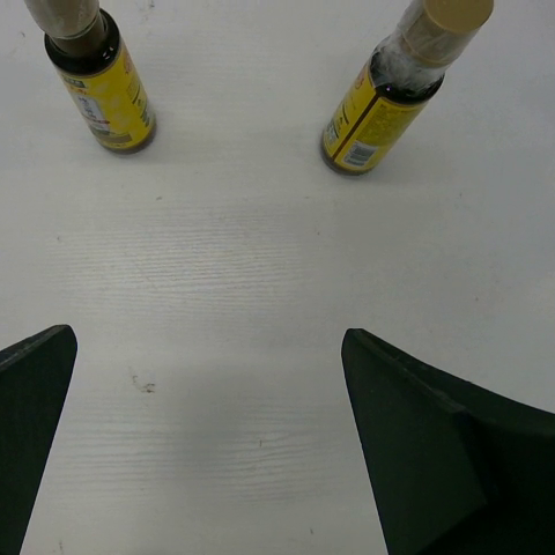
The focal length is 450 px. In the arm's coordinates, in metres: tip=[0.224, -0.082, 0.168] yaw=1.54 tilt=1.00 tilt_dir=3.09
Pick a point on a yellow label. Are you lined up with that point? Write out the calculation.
Yellow label: pixel (110, 98)
Going straight down, the gripper lands at: (210, 337)
Error right in the picture ≈ -0.055 m
Error up in the picture ≈ 0.125 m
Picture right, in the arm's axes = (cos(yaw), sin(yaw)) = (cos(1.54), sin(1.54)) = (0.031, 1.000)
Picture up, in the arm's axes = (-sin(yaw), cos(yaw)) = (-1.000, 0.031)
Move = error right * picture right + error up * picture up = -0.055 * (0.031, 1.000) + 0.125 * (-1.000, 0.031) = (-0.127, -0.051) m
Target = tip + move = (0.224, -0.082) + (-0.127, -0.051) = (0.097, -0.133) m
Length of the move = sqrt((-0.127)^2 + (-0.051)^2) = 0.137 m
Lined up (within 0.02 m)? 0.137 >= 0.02, so no
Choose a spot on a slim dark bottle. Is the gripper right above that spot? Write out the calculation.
Slim dark bottle: pixel (84, 45)
Going straight down, the gripper lands at: (210, 337)
Error right in the picture ≈ -0.057 m
Error up in the picture ≈ 0.128 m
Picture right, in the arm's axes = (cos(yaw), sin(yaw)) = (cos(1.54), sin(1.54)) = (0.031, 1.000)
Picture up, in the arm's axes = (-sin(yaw), cos(yaw)) = (-1.000, 0.031)
Move = error right * picture right + error up * picture up = -0.057 * (0.031, 1.000) + 0.128 * (-1.000, 0.031) = (-0.130, -0.053) m
Target = tip + move = (0.224, -0.082) + (-0.130, -0.053) = (0.094, -0.135) m
Length of the move = sqrt((-0.130)^2 + (-0.053)^2) = 0.140 m
Lined up (within 0.02 m)? 0.140 >= 0.02, so no
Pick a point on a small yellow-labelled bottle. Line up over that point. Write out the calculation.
Small yellow-labelled bottle: pixel (400, 78)
Going straight down, the gripper lands at: (210, 337)
Error right in the picture ≈ 0.085 m
Error up in the picture ≈ 0.117 m
Picture right, in the arm's axes = (cos(yaw), sin(yaw)) = (cos(1.54), sin(1.54)) = (0.031, 1.000)
Picture up, in the arm's axes = (-sin(yaw), cos(yaw)) = (-1.000, 0.031)
Move = error right * picture right + error up * picture up = 0.085 * (0.031, 1.000) + 0.117 * (-1.000, 0.031) = (-0.114, 0.089) m
Target = tip + move = (0.224, -0.082) + (-0.114, 0.089) = (0.110, 0.007) m
Length of the move = sqrt((-0.114)^2 + 0.089^2) = 0.145 m
Already lined up (within 0.02 m)? 0.145 >= 0.02, so no
